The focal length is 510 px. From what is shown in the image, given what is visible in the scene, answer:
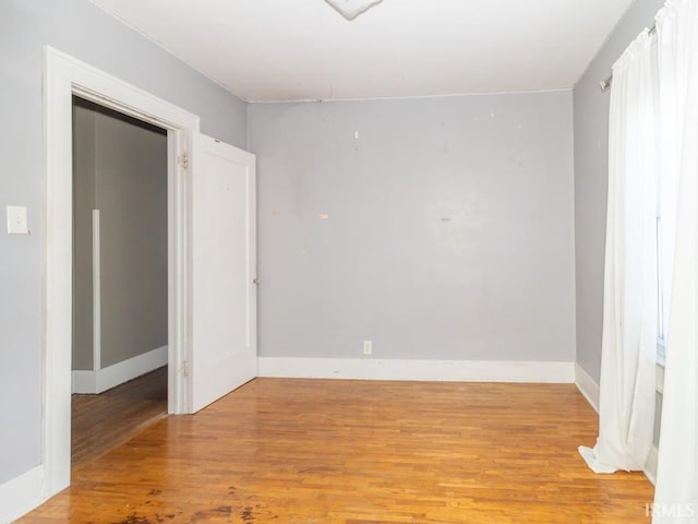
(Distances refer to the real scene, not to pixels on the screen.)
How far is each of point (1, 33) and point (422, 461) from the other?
115 inches

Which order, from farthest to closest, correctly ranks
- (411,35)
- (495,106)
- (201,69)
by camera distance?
(495,106) → (201,69) → (411,35)

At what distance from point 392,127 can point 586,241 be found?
1939mm

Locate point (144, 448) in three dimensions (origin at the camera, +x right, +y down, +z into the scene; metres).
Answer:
(-1.25, 1.13, 3.12)

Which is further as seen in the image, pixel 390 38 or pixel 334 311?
pixel 334 311

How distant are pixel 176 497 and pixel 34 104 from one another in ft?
6.51

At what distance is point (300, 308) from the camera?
4805 millimetres

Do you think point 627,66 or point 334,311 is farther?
point 334,311

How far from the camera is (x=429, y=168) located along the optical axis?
464 cm

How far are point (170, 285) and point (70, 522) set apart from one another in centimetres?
174

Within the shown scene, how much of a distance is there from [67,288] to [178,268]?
3.71ft

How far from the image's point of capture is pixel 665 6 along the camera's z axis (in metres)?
2.19

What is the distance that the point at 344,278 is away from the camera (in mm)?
4746

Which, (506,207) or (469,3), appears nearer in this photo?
(469,3)

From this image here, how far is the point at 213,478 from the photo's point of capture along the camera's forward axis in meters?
2.68

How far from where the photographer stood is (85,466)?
286 cm

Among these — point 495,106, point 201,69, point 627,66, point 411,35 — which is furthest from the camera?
point 495,106

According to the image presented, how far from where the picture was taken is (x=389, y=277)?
4.69 meters

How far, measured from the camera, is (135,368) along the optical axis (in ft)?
16.1

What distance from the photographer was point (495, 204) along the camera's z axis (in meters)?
4.56

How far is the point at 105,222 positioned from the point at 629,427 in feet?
14.0

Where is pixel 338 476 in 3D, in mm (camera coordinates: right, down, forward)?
(-55, 1128, 2691)

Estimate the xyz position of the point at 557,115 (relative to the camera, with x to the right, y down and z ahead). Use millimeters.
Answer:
(1834, -1288, 4488)
